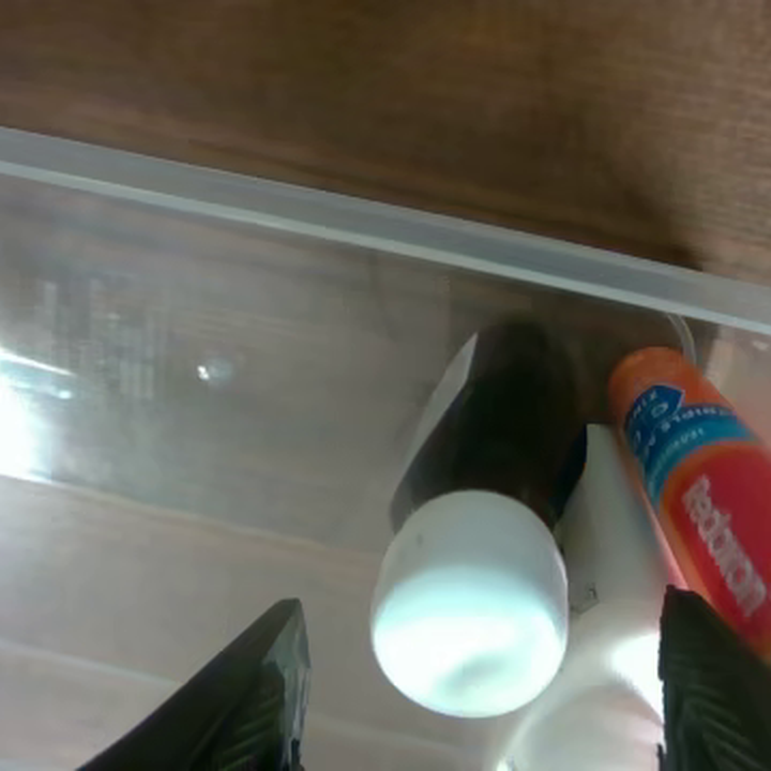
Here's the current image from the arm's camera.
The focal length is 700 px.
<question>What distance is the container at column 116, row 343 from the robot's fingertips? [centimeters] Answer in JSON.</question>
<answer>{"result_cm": 17.3}</answer>
